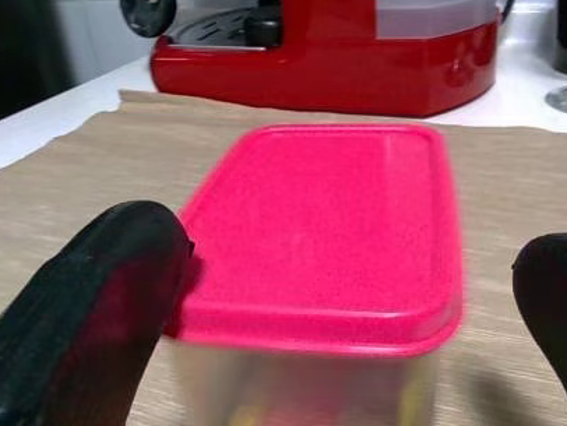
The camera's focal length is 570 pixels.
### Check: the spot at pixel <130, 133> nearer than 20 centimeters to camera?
no

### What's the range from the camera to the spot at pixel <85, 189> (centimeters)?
31.1

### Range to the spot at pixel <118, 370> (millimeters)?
77

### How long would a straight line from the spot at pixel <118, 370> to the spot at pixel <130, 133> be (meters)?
0.326

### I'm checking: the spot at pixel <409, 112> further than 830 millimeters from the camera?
no

